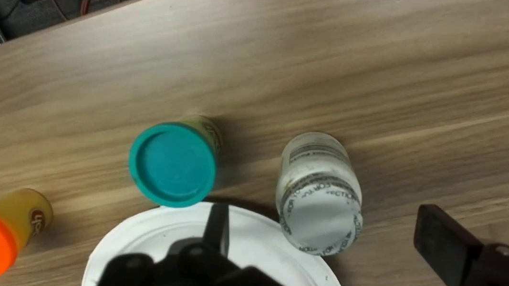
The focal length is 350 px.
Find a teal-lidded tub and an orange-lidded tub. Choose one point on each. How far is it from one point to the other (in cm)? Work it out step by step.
Teal-lidded tub: at (174, 166), depth ≈ 20.1 cm
Orange-lidded tub: at (7, 228), depth ≈ 23.4 cm
Offset in the image plane ≈ 12.6 cm
Depth offset = 23.4 − 20.1 = 3.3 cm
Distance = √(offset in the image plane² + depth offset²) = √(12.6² + 3.3²) = 13.0 cm
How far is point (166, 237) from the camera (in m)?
0.28
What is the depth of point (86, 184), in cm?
27.0
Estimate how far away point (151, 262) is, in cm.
10.9
